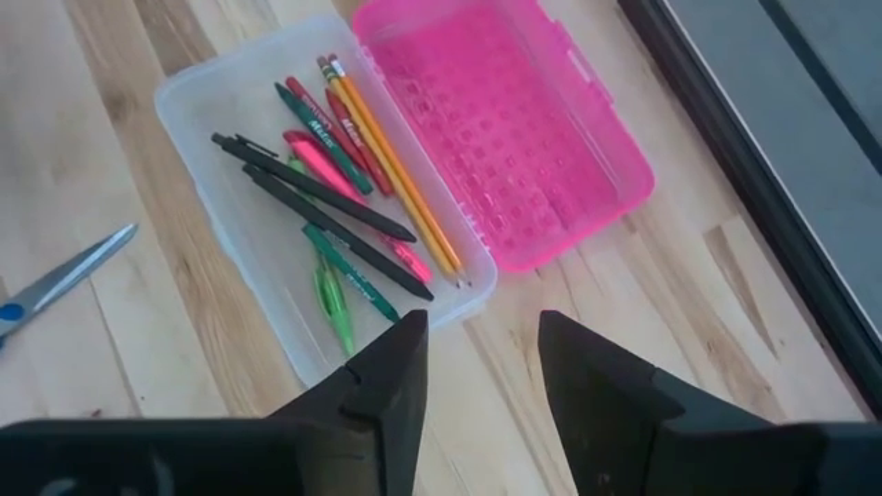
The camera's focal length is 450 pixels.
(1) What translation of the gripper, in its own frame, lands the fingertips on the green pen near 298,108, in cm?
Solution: Left by 11.0cm, then up by 4.0cm, then forward by 22.5cm
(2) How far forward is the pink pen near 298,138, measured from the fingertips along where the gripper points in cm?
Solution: 21.0cm
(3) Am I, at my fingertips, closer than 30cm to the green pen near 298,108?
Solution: Yes
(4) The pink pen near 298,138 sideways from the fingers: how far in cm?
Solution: Left by 10.8cm
